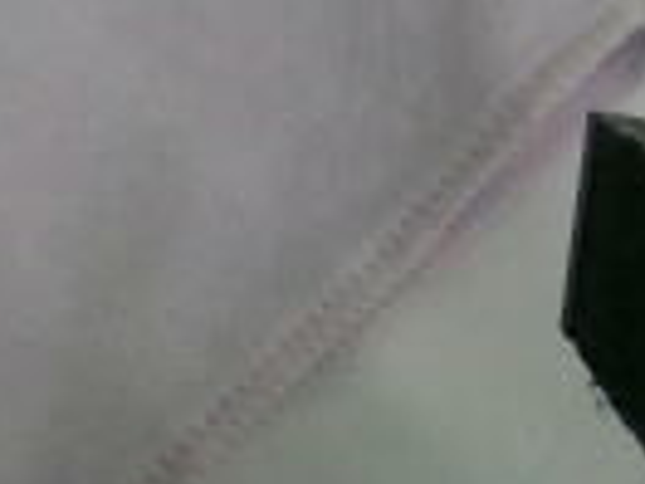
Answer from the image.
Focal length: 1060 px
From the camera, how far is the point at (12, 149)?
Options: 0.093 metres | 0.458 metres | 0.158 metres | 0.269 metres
0.158 metres
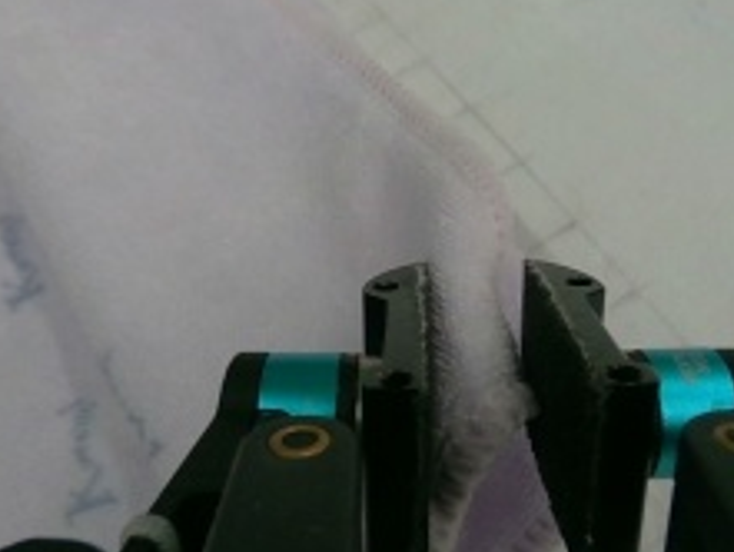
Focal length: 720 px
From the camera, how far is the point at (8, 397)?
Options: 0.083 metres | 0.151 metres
0.151 metres
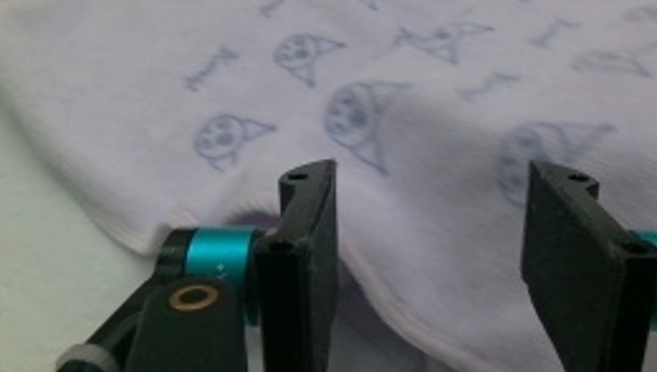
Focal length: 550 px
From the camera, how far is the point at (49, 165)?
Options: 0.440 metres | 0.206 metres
0.206 metres
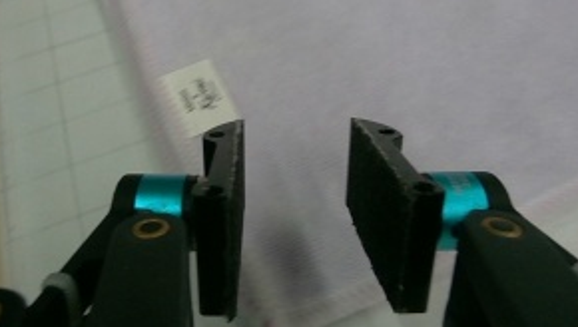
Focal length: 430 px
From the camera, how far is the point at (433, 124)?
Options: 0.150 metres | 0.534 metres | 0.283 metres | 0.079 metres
0.150 metres
